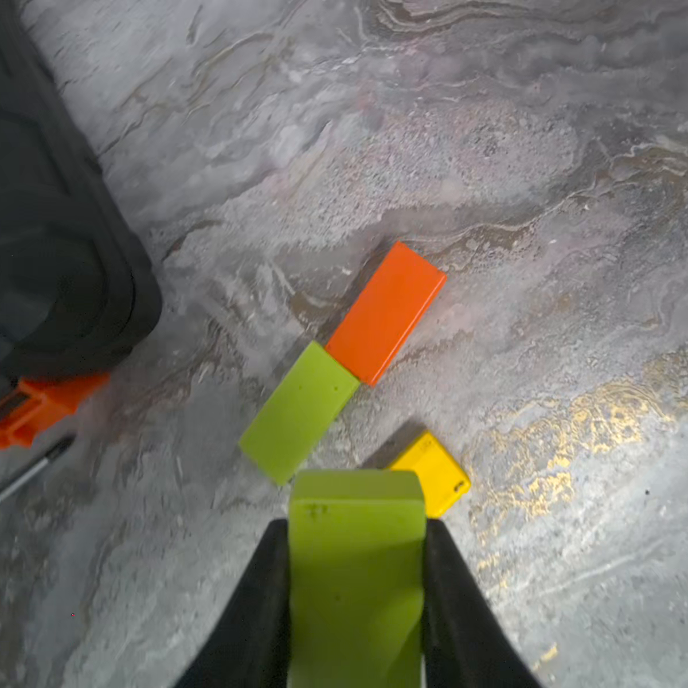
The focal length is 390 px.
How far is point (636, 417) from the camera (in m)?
0.173
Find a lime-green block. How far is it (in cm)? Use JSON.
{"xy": [357, 572], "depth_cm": 8.0}
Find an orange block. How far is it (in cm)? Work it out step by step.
Location: (386, 313)
Opposite edges: (347, 369), (423, 258)
Apparent size = sqrt((423 - 347)**2 + (369 - 258)**2) = 135 px
Actual size ~ 6.0 cm
Depth = focal length * actual size / apparent size = 390 * 6.0 / 135 = 17.3 cm
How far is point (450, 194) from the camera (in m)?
0.192
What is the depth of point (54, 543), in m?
0.212
